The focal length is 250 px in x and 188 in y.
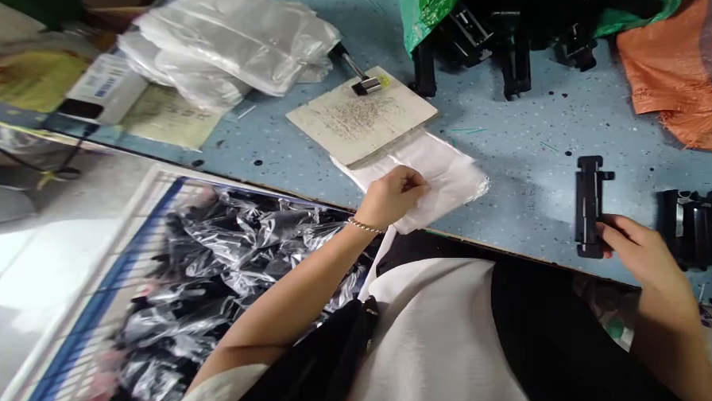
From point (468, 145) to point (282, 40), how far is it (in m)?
0.347

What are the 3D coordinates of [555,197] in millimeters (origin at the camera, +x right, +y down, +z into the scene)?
(317, -4, 332)

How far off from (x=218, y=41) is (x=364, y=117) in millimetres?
223

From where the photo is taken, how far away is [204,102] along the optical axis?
501mm

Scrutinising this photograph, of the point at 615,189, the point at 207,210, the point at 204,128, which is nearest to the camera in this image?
the point at 615,189

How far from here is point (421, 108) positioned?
39.4cm

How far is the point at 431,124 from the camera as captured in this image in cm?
41.0

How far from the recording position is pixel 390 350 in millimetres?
246

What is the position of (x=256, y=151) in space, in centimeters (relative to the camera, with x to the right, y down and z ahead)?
(-15.2, -10.9, 50.1)

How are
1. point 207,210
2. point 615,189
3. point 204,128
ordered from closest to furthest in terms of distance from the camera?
point 615,189 → point 204,128 → point 207,210

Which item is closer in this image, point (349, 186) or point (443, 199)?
point (443, 199)

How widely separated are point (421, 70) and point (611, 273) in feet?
1.746

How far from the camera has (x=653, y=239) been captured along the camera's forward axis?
0.647 feet

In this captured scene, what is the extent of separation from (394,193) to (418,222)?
0.285 feet

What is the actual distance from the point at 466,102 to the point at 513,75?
3.85 inches

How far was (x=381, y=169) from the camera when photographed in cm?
41.8

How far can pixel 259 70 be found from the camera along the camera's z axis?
43.8 centimetres

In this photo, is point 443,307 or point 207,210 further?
point 207,210

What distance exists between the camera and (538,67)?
1.194 ft

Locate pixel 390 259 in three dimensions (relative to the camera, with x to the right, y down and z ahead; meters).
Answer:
(0.071, 0.160, 0.539)

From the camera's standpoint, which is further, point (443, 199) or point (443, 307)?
point (443, 199)

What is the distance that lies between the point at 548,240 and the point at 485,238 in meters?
0.105

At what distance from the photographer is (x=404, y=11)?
1.313 ft
